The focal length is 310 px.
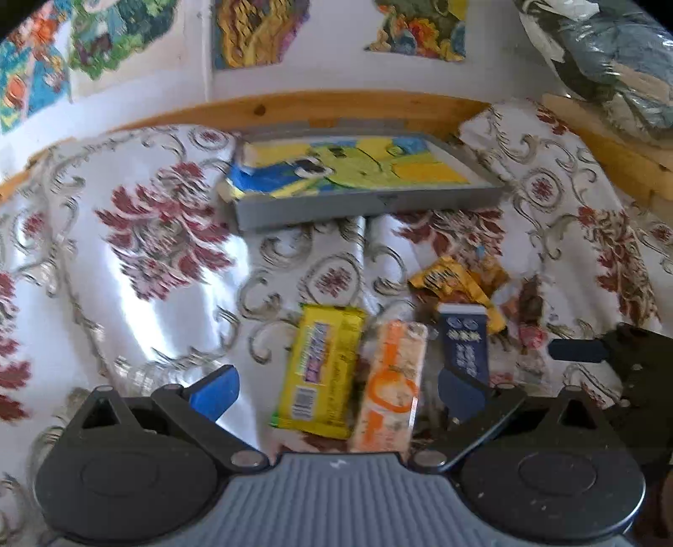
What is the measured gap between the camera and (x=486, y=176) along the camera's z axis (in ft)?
1.324

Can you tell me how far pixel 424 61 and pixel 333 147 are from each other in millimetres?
300

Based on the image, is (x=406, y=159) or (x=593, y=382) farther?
(x=406, y=159)

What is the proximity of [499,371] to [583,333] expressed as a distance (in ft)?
0.410

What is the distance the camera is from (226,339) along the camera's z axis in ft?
0.842

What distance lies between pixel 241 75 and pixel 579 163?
59.4 cm

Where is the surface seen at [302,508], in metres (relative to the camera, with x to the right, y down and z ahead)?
(-0.007, 0.039, 0.046)

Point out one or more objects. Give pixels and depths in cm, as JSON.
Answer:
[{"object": "grey tray", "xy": [366, 204], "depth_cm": 33.9}, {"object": "floral bedspread", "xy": [160, 261], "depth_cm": 27.1}]

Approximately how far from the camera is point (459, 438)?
0.065 metres

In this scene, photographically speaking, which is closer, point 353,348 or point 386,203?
point 353,348

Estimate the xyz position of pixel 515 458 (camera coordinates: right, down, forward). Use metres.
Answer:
(0.038, 0.036, 0.053)

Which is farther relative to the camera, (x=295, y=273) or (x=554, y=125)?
(x=554, y=125)

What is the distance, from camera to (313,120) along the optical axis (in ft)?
1.604

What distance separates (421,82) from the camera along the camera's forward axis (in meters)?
0.536

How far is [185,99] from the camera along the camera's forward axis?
1.481 feet

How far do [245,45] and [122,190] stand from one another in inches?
14.70

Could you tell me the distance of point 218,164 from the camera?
367 millimetres

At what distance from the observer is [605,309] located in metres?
0.249
